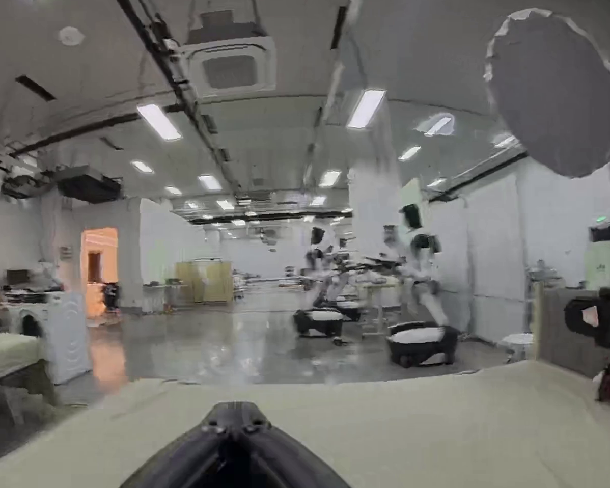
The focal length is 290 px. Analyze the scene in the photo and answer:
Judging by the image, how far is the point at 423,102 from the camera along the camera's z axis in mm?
6661

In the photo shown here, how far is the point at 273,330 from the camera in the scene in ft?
15.49

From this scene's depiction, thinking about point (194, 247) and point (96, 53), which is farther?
point (194, 247)

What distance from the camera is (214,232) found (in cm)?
827.7

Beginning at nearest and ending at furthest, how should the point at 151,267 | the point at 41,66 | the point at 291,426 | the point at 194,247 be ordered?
the point at 291,426
the point at 41,66
the point at 151,267
the point at 194,247

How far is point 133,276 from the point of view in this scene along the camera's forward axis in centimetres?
620.6

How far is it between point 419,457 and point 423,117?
832.8cm

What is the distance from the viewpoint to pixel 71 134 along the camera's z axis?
3.84m

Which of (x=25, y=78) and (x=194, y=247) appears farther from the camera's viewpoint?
(x=194, y=247)

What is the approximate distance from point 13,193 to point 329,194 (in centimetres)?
883.8

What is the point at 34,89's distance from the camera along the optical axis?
3687mm

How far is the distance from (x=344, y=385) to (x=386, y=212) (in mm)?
5567

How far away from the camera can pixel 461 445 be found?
23.01 inches

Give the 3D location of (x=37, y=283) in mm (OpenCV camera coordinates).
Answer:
(-2313, 291, 1756)

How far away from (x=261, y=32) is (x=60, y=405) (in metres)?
3.90

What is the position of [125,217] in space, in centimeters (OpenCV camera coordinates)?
(-446.7, -79.1, 633.4)

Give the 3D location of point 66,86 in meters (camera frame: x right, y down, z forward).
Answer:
(-4.669, -3.598, 4.091)

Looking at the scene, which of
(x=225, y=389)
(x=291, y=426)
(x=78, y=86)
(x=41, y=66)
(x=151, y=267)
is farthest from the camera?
(x=151, y=267)

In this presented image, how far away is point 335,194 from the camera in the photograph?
878.7 centimetres

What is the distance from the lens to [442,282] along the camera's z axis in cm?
408.4

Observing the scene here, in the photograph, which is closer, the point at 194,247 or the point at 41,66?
the point at 41,66

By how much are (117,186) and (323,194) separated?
5837 millimetres

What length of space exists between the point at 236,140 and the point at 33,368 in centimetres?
773.7
